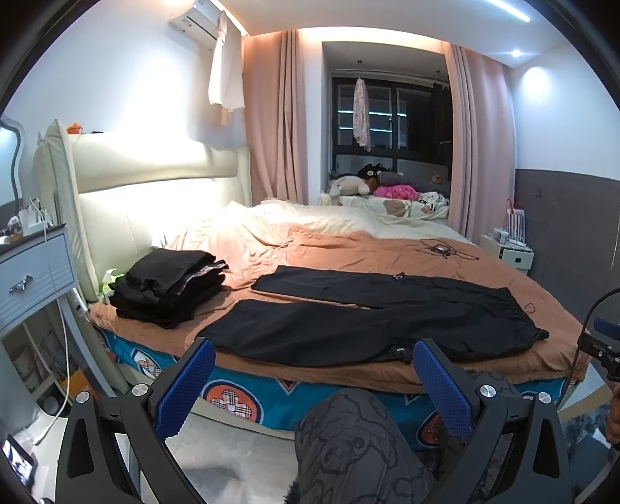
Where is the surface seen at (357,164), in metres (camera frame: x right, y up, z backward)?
(0.532, 1.182, -2.530)

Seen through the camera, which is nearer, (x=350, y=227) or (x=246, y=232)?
(x=246, y=232)

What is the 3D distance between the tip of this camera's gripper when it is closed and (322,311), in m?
0.411

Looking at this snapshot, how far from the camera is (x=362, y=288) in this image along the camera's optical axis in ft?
2.341

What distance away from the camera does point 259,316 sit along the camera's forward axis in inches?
21.17

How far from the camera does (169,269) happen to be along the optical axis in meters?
0.478

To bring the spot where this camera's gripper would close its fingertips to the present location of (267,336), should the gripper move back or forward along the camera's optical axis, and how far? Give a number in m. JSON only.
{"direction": "forward", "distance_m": 0.315}

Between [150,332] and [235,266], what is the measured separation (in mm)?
460

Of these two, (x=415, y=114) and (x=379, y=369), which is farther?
(x=415, y=114)

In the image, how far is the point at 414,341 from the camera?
43.0cm

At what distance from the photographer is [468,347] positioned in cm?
39.6

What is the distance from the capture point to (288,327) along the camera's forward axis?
47.7 cm

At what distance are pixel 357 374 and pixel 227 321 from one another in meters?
0.304

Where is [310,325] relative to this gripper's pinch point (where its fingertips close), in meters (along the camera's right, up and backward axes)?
(-0.002, -0.086, -0.357)

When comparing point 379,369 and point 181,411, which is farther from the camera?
point 379,369

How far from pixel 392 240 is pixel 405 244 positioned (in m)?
0.074

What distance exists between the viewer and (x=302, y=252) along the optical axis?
1008mm

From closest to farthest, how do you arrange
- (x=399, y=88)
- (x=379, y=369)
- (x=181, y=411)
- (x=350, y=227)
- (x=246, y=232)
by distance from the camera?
(x=181, y=411) < (x=379, y=369) < (x=246, y=232) < (x=350, y=227) < (x=399, y=88)

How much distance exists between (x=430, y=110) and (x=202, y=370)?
3081 millimetres

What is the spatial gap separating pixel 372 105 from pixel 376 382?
2833 mm

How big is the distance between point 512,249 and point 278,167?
196.8cm

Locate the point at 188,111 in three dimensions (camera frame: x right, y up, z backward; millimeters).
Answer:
(-719, 910, -1035)

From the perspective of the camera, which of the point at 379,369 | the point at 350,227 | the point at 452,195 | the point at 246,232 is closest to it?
the point at 379,369

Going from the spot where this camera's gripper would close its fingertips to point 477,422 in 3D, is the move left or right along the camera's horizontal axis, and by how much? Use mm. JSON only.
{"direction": "right", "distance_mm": 54}

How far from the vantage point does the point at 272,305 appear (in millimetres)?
589

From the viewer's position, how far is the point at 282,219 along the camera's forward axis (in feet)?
4.519

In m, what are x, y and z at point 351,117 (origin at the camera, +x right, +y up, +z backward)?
(0.467, 1.736, -2.331)
